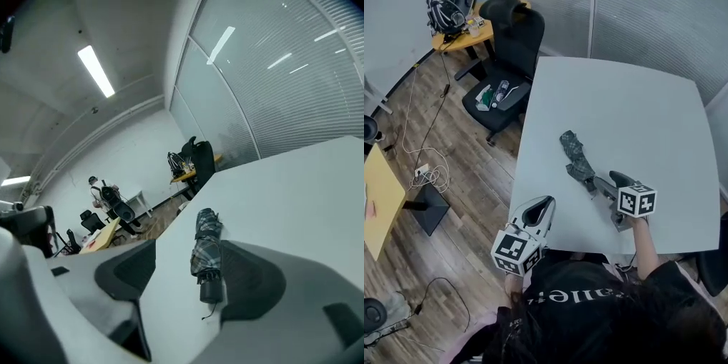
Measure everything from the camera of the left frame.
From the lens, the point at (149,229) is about 231 cm away.
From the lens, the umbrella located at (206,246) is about 20 cm away.
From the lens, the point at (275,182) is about 33 cm away.
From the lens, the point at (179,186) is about 326 cm away.
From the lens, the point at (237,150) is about 137 cm away.
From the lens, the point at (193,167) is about 158 cm away.
